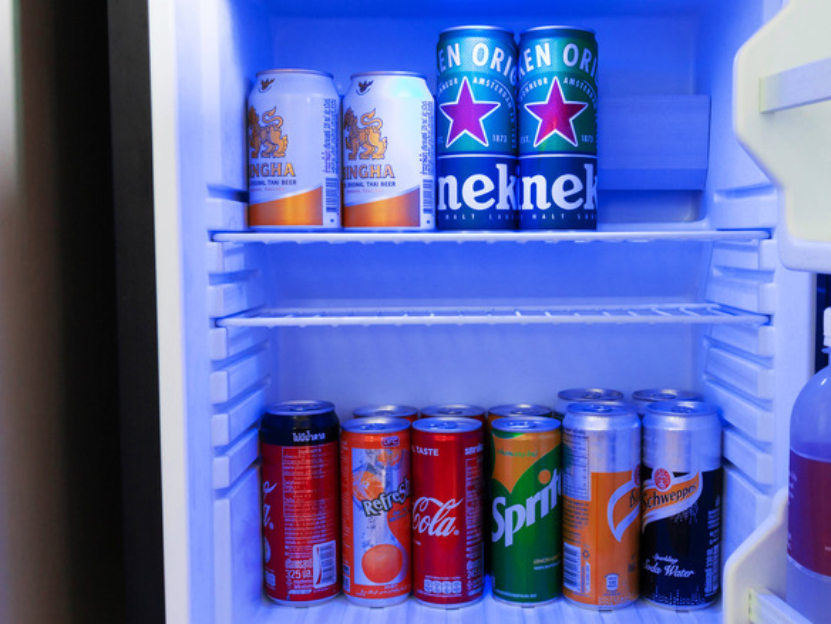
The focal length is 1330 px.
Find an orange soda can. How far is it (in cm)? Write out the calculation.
Location: (376, 510)
Edges: (374, 416), (377, 606)
Size in the image = sqrt((377 - 374)^2 + (606 - 416)^2) = 190 px
Physical size ≈ 13.4 cm
Distance from the camera = focal length * physical size / size in the image = 1330 * 13.4 / 190 = 93.8 cm
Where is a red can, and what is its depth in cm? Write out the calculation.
Location: (300, 502)
Edges: (299, 401), (300, 606)
Size in the image = sqrt((300 - 299)^2 + (606 - 401)^2) = 205 px
Physical size ≈ 14.5 cm
Distance from the camera = focal length * physical size / size in the image = 1330 * 14.5 / 205 = 94.1 cm
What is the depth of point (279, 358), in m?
1.019
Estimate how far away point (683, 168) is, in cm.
99.4
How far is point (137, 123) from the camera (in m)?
0.792
